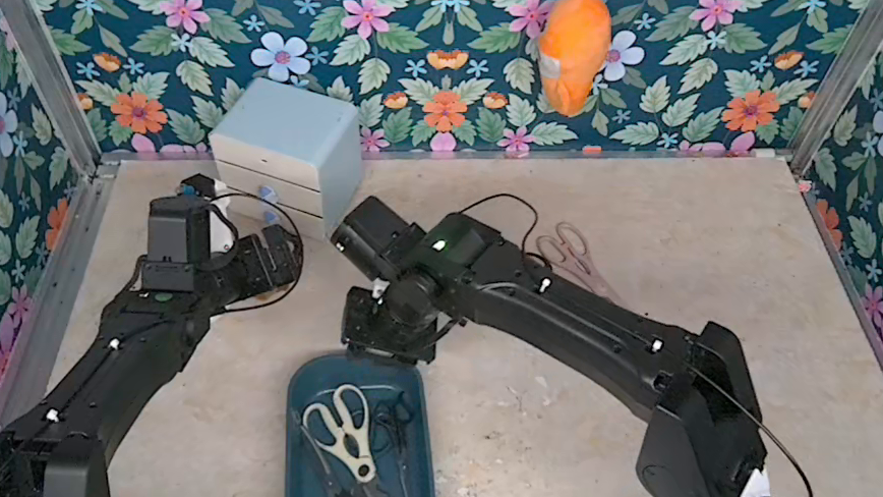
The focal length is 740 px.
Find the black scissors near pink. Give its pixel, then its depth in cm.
(398, 411), 93.4 cm
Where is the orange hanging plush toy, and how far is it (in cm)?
(575, 53), 98.8 cm
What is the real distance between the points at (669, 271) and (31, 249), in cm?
95.2
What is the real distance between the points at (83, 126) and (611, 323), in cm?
96.9
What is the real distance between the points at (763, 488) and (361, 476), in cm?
45.1
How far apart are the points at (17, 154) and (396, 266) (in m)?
0.702
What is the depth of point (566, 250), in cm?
110.9
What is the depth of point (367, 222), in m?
0.694
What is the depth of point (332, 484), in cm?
87.5
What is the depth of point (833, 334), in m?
1.018
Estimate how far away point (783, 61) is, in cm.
112.6
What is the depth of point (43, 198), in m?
1.153
